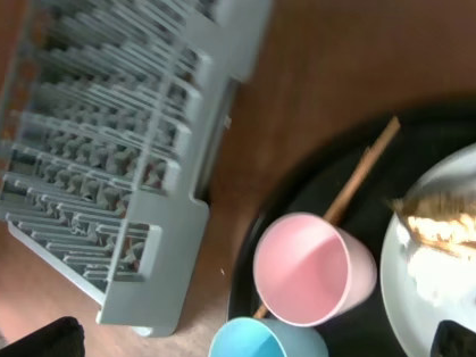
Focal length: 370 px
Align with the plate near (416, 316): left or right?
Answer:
Right
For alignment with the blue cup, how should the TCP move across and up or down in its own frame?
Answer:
9 millimetres right; 181 millimetres down
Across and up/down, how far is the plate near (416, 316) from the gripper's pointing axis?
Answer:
121 millimetres right; 122 millimetres down
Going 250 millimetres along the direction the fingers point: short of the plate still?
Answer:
No
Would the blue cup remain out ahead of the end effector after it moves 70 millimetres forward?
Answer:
Yes
